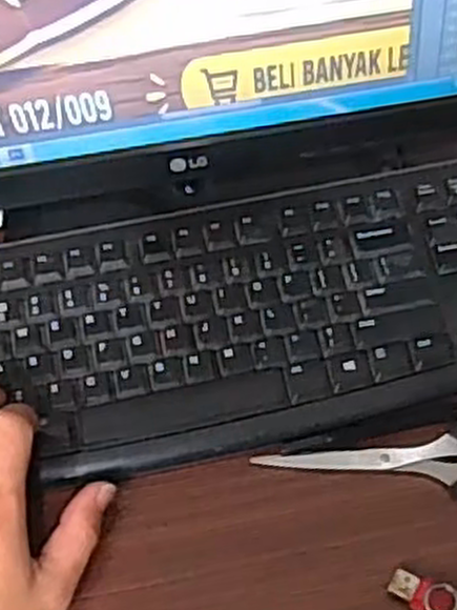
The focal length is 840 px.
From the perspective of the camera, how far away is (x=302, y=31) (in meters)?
0.422

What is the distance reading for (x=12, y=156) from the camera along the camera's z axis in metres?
0.449

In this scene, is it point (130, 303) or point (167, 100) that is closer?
point (167, 100)

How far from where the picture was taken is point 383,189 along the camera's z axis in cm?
51.2

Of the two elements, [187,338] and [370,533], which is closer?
[370,533]

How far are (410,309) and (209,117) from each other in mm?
150

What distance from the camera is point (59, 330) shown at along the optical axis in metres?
0.476

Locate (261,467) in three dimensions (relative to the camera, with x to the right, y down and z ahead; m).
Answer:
(0.017, 0.086, 0.437)

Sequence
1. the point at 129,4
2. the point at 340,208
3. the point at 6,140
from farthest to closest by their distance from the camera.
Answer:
1. the point at 340,208
2. the point at 6,140
3. the point at 129,4

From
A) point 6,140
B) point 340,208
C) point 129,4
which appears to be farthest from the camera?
point 340,208

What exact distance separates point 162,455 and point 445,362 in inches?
6.41

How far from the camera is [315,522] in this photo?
41.8cm

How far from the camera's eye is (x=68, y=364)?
0.464 m

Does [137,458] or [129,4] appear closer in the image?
[129,4]

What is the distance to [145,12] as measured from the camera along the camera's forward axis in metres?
0.404

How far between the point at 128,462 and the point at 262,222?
0.536 ft

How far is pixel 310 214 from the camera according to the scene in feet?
1.659

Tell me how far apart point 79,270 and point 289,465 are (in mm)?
168

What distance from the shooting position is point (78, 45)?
412 millimetres

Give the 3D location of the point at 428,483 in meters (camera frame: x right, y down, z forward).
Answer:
(0.105, 0.093, 0.426)

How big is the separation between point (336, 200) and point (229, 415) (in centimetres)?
15.1

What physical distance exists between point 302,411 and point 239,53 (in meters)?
0.183

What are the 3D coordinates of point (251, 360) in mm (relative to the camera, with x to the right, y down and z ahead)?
(13, 31, 460)
